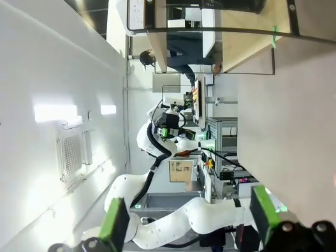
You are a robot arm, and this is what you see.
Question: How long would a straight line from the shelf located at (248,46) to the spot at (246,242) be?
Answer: 2.11 metres

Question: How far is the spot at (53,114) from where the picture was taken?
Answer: 2.52 metres

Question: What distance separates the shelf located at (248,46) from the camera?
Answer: 0.40 metres

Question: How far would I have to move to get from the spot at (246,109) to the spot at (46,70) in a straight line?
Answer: 2.30 metres

